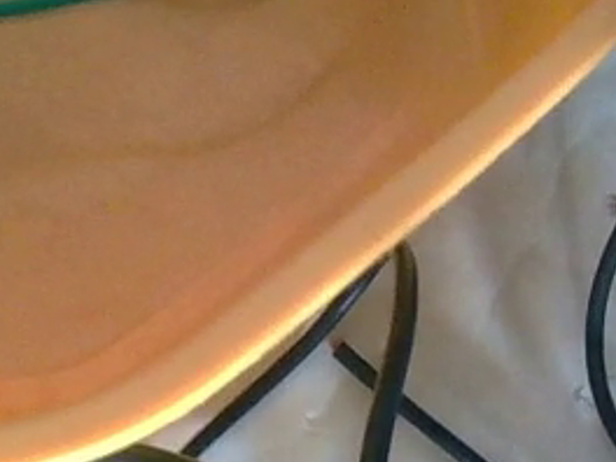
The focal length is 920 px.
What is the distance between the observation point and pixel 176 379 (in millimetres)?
90

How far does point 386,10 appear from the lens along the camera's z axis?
0.185 metres

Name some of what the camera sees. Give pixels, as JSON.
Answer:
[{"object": "tray", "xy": [278, 236]}]

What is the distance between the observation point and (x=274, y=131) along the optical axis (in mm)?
173

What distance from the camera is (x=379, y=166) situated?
0.173 meters

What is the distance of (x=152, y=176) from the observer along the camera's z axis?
0.167 m

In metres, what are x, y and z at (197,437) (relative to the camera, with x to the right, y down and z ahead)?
(-0.019, 0.035, 0.152)

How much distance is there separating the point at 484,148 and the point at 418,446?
0.070 m

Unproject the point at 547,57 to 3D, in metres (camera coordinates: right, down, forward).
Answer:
(0.028, -0.020, 0.111)

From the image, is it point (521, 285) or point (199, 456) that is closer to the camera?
point (199, 456)

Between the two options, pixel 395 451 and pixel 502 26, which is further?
pixel 502 26

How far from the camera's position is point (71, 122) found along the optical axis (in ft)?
0.552

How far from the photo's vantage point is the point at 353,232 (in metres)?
0.100

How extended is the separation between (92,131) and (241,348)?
3.43 inches

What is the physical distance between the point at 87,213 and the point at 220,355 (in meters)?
0.078

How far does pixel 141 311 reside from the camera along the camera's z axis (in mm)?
157
